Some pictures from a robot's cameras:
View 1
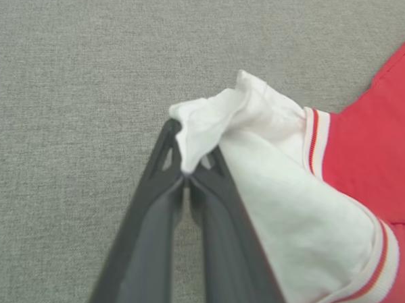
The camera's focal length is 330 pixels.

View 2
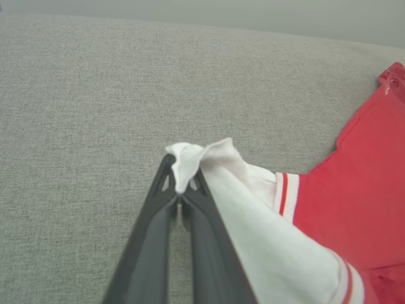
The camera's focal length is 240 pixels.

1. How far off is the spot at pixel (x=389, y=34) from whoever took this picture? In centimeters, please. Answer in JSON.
{"estimate_cm": 67.7}
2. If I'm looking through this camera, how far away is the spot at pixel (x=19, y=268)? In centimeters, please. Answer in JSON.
{"estimate_cm": 11.4}
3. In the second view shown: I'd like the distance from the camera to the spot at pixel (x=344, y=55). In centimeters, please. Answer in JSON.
{"estimate_cm": 37.6}
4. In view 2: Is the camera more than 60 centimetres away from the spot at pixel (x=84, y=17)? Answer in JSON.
{"estimate": false}
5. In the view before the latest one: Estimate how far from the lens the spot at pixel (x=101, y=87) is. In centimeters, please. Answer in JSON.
{"estimate_cm": 19.6}
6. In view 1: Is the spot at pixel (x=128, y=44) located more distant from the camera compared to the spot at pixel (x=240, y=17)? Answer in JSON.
{"estimate": false}
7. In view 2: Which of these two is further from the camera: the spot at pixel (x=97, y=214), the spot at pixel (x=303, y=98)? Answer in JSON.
{"estimate": "spot at pixel (x=303, y=98)"}
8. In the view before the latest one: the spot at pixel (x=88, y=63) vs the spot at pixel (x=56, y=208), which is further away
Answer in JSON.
{"estimate": "spot at pixel (x=88, y=63)"}
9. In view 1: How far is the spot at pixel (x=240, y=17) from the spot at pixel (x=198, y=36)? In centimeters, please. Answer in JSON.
{"estimate_cm": 4.8}
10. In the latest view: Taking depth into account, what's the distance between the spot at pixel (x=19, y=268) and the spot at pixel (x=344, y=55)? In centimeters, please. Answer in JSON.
{"estimate_cm": 45.6}
